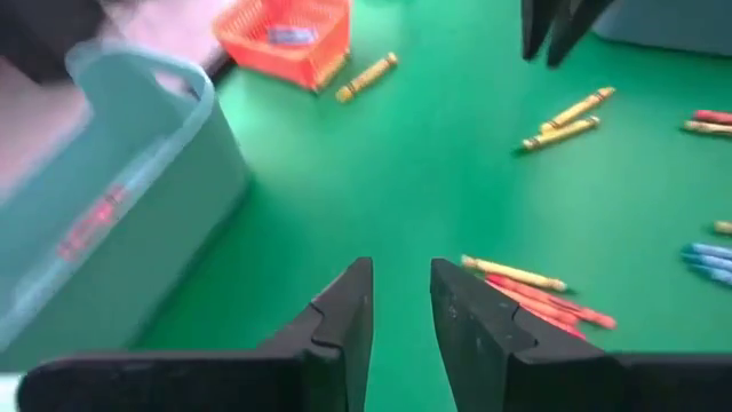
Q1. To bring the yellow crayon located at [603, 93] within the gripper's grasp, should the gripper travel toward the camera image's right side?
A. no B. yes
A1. B.

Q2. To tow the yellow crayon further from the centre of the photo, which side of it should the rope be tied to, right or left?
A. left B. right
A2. B.

